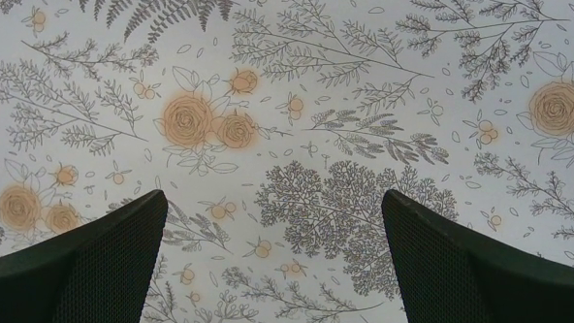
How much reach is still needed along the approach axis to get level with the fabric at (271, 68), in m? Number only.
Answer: 0.158
